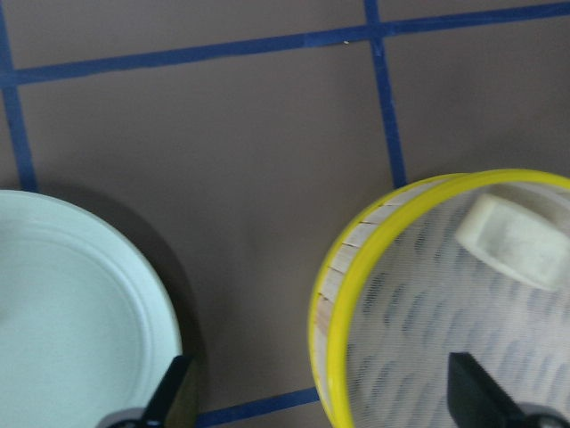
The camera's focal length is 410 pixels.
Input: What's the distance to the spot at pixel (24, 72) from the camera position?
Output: 0.261 m
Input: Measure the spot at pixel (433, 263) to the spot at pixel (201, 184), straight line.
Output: 0.162 m
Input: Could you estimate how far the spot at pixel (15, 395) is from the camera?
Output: 0.256 m
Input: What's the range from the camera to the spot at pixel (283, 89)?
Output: 0.280 m
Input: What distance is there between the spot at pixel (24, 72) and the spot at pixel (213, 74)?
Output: 0.119 m
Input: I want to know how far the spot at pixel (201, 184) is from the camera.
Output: 0.274 m
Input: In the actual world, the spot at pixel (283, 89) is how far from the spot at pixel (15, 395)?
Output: 0.261 m
